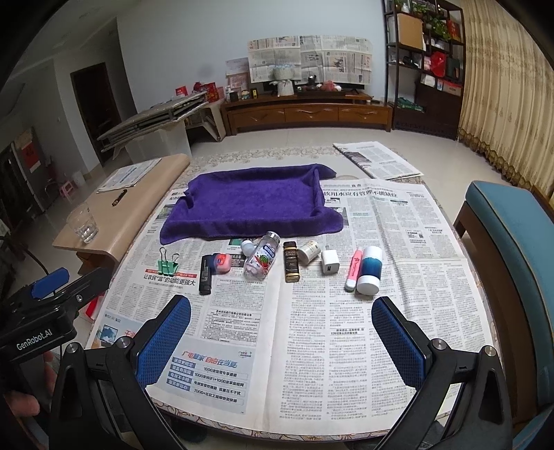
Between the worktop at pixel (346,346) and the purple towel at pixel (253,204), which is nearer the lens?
The worktop.

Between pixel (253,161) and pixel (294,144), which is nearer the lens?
Pixel (253,161).

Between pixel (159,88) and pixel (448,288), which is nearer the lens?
Pixel (448,288).

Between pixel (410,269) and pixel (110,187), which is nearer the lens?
Pixel (410,269).

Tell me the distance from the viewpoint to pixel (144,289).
13.8 inches.

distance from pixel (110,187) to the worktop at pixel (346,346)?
35.3 inches.

